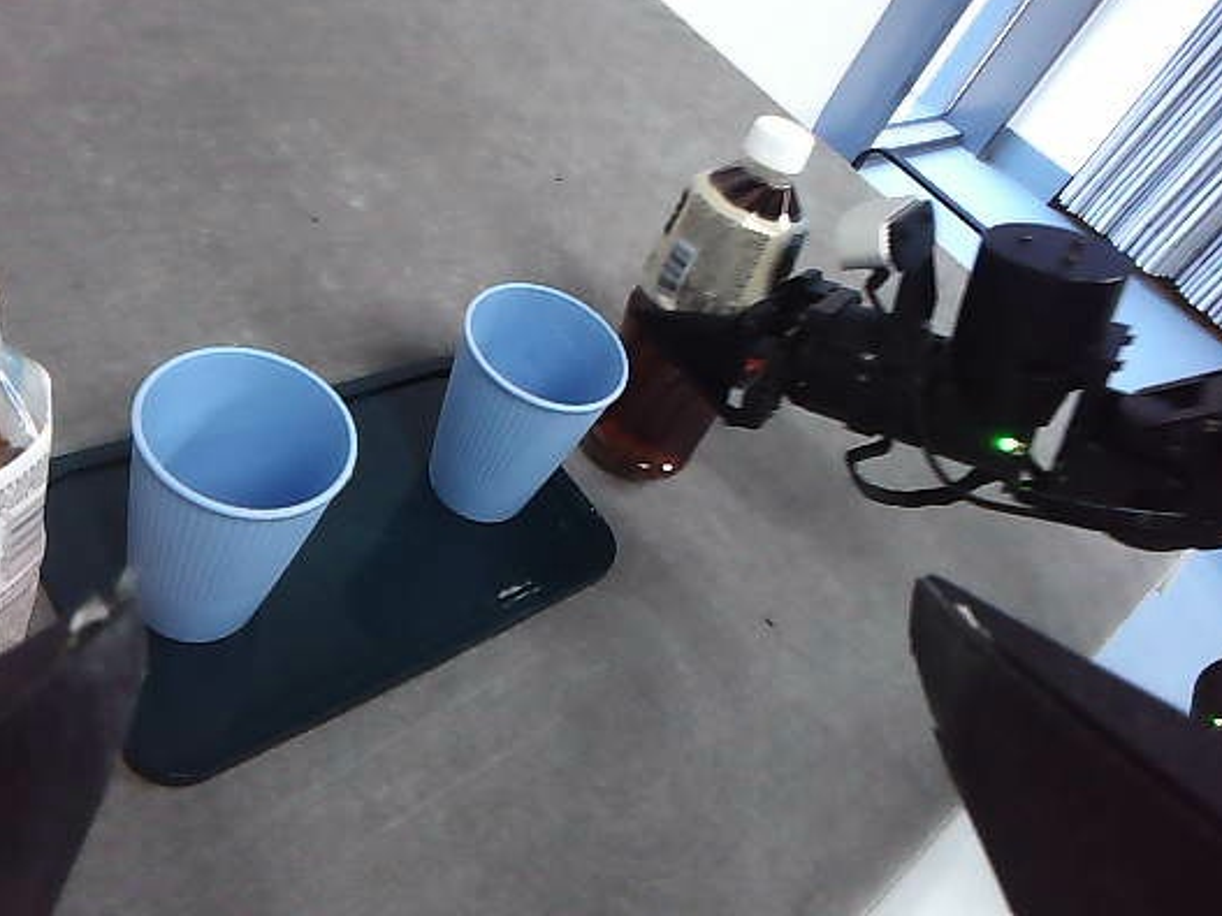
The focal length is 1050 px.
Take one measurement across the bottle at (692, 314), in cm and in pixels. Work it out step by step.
Actual span ≈ 22.1 cm
Endpoints: (611, 472), (792, 121)
Span in the image = √((792 − 611)² + (472 − 121)²) = 395 px
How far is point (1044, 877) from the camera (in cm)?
9.5
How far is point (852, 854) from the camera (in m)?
0.492
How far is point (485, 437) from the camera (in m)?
0.496
